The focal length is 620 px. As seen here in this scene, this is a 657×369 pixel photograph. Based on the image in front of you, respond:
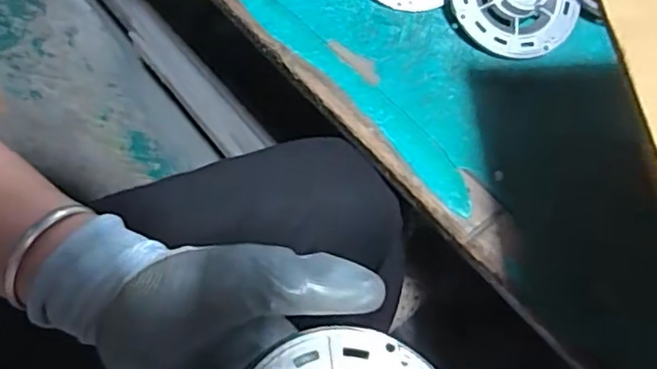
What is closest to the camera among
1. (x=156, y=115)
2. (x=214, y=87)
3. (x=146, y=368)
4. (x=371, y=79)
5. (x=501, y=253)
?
(x=146, y=368)

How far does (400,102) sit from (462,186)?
0.272ft

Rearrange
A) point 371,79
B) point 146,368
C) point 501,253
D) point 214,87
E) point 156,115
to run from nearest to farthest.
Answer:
point 146,368 < point 501,253 < point 371,79 < point 214,87 < point 156,115

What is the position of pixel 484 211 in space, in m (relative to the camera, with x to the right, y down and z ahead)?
(0.112, 0.018, 0.457)

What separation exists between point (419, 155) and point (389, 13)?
0.441ft

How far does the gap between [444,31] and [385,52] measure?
0.056 metres

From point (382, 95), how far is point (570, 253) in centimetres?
17.7

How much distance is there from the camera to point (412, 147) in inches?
18.70

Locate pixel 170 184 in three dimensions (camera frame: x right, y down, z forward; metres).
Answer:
(-0.133, -0.001, 0.519)

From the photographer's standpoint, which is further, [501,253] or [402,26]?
[402,26]

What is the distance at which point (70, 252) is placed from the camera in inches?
12.13

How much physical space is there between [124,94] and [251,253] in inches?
42.38

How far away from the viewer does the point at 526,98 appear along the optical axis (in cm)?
49.2

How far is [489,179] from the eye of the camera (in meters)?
0.466

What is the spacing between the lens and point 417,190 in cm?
46.6

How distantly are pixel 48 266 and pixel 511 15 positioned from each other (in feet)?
1.284

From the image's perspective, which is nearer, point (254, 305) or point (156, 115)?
point (254, 305)

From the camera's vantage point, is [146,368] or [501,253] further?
[501,253]

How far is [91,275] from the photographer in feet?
0.988

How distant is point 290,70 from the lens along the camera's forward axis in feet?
1.658

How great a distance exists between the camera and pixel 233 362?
0.970ft

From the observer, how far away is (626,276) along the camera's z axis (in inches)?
16.88

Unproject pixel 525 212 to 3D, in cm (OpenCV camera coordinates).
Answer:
(14.0, 1.9, 45.4)
